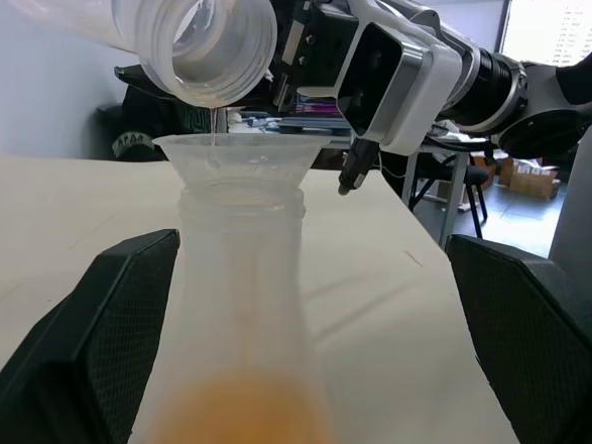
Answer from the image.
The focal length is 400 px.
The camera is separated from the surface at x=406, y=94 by 15.4 cm.
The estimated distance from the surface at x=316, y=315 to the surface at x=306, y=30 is 19.4 cm.
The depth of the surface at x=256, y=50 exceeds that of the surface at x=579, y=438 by 9.4 cm.
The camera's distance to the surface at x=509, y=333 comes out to 7.6 cm.
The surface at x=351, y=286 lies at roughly 33.1 cm from the camera.
